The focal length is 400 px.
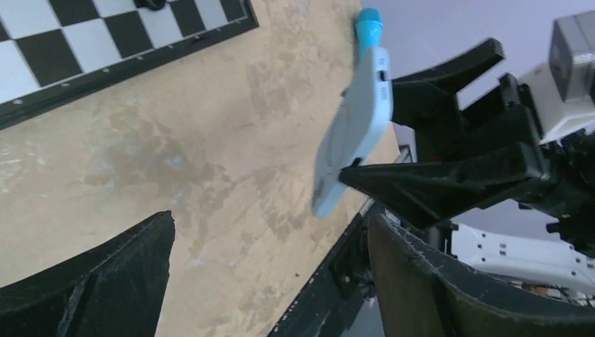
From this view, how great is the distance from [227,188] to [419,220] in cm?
21.8

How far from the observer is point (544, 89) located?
0.863ft

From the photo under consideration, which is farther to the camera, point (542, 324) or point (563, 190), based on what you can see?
point (563, 190)

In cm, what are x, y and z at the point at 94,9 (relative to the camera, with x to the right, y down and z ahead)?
(-16.1, -12.6, 30.5)

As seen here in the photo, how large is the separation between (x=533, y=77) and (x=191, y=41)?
11.68 inches

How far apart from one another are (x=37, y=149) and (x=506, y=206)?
0.823 m

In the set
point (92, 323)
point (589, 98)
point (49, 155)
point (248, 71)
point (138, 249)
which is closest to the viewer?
point (92, 323)

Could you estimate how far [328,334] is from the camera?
56.7 cm

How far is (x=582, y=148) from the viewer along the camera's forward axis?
28.7 centimetres

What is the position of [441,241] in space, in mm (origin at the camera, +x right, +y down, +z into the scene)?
(201, 102, 559)

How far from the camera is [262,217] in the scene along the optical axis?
485mm

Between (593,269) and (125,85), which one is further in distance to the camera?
(593,269)

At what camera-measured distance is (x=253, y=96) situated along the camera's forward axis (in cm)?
48.4

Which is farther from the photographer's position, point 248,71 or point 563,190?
point 248,71

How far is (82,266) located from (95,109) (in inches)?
10.59

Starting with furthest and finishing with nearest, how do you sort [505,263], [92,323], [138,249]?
[505,263] → [138,249] → [92,323]

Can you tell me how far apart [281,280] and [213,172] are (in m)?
0.173

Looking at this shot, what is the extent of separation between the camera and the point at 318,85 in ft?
1.986

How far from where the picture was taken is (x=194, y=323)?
0.393 metres

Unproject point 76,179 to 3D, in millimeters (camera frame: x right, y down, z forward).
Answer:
(-174, 8, 307)

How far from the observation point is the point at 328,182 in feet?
1.021

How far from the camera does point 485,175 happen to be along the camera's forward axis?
248 millimetres

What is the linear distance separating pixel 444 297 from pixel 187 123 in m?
0.358
